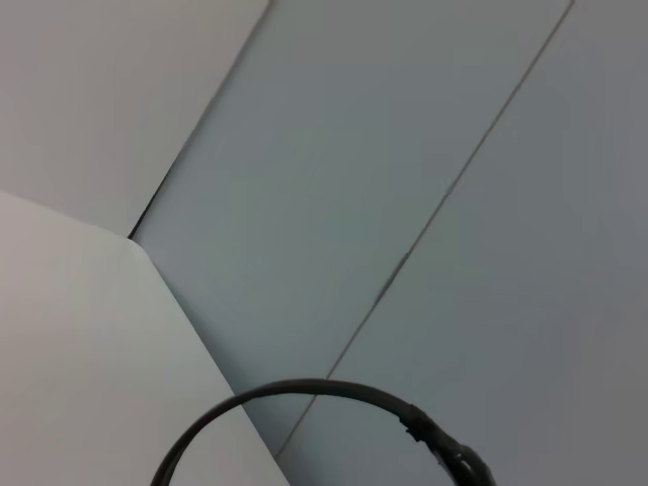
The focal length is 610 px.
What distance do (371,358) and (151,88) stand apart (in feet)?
1.42

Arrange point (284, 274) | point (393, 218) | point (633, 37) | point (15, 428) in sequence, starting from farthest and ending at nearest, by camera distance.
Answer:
point (284, 274), point (393, 218), point (633, 37), point (15, 428)

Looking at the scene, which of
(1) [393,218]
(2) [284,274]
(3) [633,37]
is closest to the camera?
(3) [633,37]

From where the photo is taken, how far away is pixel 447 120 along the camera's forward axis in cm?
51.9

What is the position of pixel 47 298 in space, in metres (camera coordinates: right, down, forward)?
(-0.245, 0.046, 0.534)

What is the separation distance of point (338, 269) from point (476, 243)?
13.8 centimetres

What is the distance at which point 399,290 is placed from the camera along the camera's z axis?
0.50m

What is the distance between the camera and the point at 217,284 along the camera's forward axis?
0.67 metres

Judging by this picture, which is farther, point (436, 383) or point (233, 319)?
point (233, 319)

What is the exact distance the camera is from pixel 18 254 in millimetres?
577

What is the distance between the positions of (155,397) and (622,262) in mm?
357

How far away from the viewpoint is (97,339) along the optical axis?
521 mm

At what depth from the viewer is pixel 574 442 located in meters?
0.38

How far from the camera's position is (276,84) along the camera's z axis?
2.295ft

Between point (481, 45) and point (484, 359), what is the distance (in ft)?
0.86

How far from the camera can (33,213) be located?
69.0 cm

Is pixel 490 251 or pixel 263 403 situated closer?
pixel 490 251

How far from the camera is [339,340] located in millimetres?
528

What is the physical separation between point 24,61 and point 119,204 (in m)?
0.20

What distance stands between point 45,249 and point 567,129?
0.50 meters

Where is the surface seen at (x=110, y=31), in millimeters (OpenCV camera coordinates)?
(-239, -232, 674)

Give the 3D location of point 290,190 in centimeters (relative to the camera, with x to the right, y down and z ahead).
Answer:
(-4.2, -5.5, 63.0)

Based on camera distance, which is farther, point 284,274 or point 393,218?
point 284,274
